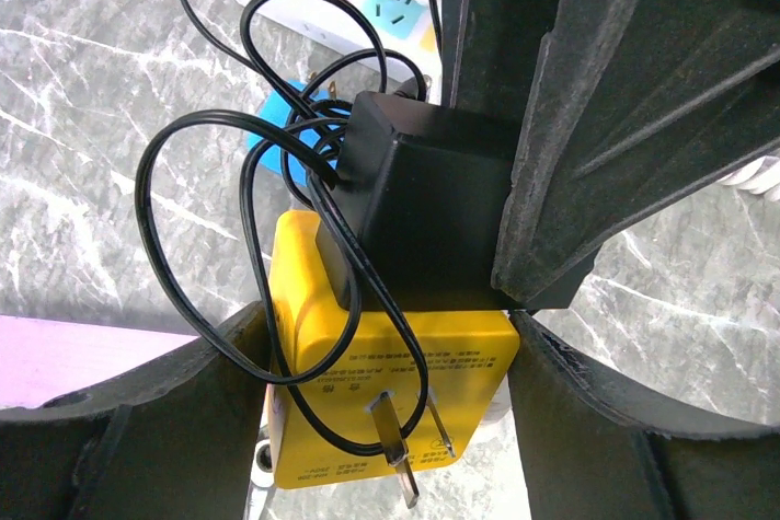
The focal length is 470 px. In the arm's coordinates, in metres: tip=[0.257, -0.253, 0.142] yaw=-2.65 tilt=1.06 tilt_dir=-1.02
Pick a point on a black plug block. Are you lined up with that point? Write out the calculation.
Black plug block: pixel (420, 194)
Where the gripper would land if it went straight down: (394, 315)
Error right in the picture ≈ 0.013 m
Error up in the picture ≈ 0.022 m
Picture right, in the arm's axes = (cos(yaw), sin(yaw)) = (cos(-2.65), sin(-2.65)) = (-0.882, -0.472)
Picture up, in the arm's axes = (-sin(yaw), cos(yaw)) = (0.472, -0.882)
Move = error right * picture right + error up * picture up = 0.013 * (-0.882, -0.472) + 0.022 * (0.472, -0.882) = (-0.001, -0.026) m
Target = tip + move = (0.257, -0.253) + (-0.001, -0.026) = (0.256, -0.279) m
Length of the move = sqrt((-0.001)^2 + (-0.026)^2) = 0.026 m
Lined up (within 0.02 m)? 0.026 >= 0.02, so no
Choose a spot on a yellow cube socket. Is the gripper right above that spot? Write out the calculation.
Yellow cube socket: pixel (468, 339)
Where the gripper would land if it went straight down: (394, 315)
Error right in the picture ≈ 0.023 m
Error up in the picture ≈ -0.008 m
Picture right, in the arm's axes = (cos(yaw), sin(yaw)) = (cos(-2.65), sin(-2.65)) = (-0.882, -0.472)
Picture up, in the arm's axes = (-sin(yaw), cos(yaw)) = (0.472, -0.882)
Move = error right * picture right + error up * picture up = 0.023 * (-0.882, -0.472) + (-0.008) * (0.472, -0.882) = (-0.024, -0.004) m
Target = tip + move = (0.257, -0.253) + (-0.024, -0.004) = (0.233, -0.257) m
Length of the move = sqrt((-0.024)^2 + (-0.004)^2) = 0.024 m
Lined up (within 0.02 m)? 0.024 >= 0.02, so no
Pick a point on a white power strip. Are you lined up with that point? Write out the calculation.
White power strip: pixel (323, 19)
Where the gripper would land if it went straight down: (394, 315)
Error right in the picture ≈ -0.059 m
Error up in the picture ≈ 0.177 m
Picture right, in the arm's axes = (cos(yaw), sin(yaw)) = (cos(-2.65), sin(-2.65)) = (-0.882, -0.472)
Picture up, in the arm's axes = (-sin(yaw), cos(yaw)) = (0.472, -0.882)
Move = error right * picture right + error up * picture up = -0.059 * (-0.882, -0.472) + 0.177 * (0.472, -0.882) = (0.136, -0.128) m
Target = tip + move = (0.257, -0.253) + (0.136, -0.128) = (0.393, -0.381) m
Length of the move = sqrt(0.136^2 + (-0.128)^2) = 0.187 m
Lined up (within 0.02 m)? 0.187 >= 0.02, so no
